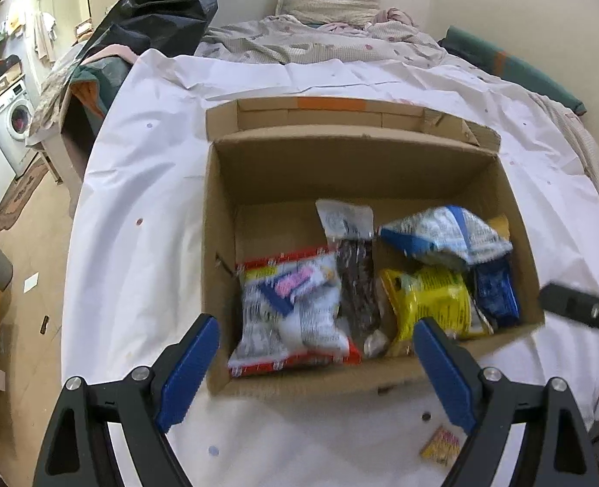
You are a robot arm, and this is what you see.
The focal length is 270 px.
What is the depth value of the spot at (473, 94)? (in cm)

About 54.4 cm.

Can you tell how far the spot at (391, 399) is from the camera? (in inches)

About 8.0 in.

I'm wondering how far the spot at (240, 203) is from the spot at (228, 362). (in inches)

About 6.5 in.

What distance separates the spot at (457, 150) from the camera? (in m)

About 0.211 m.

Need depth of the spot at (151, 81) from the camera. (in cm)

About 38.9 cm.

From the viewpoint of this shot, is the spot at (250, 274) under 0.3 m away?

Yes.

